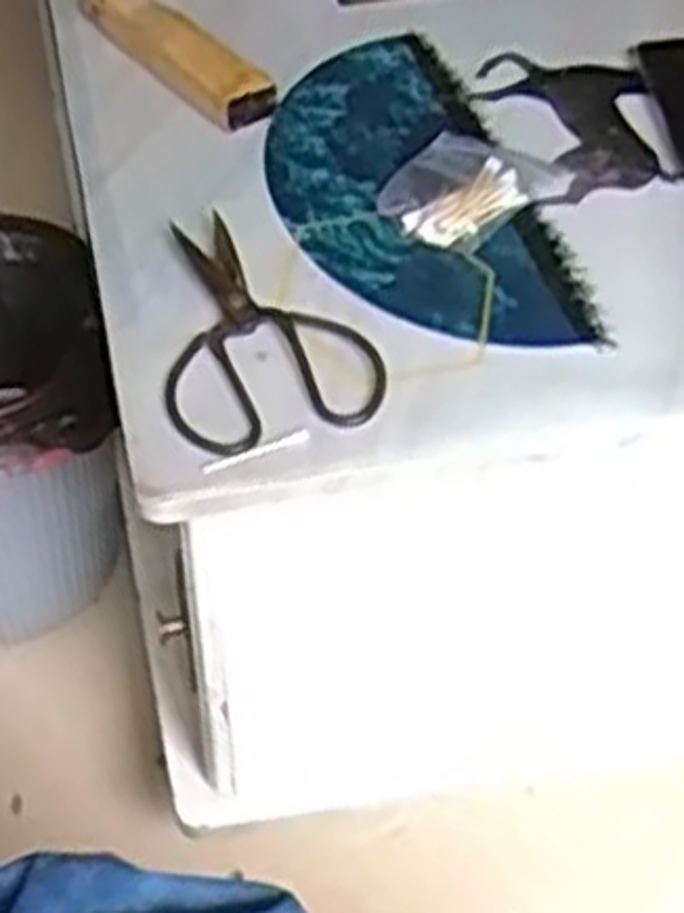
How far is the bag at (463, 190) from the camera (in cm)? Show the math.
Endpoints: (377, 211), (572, 175)
True span ≈ 12.4 cm
Span in the image = √((572 − 377)² + (211 − 175)²) = 198 px
Focal length ≈ 1450 px
Depth = focal length × true span ÷ span in the image = 1450 × 12.4 ÷ 198 = 90.8 cm
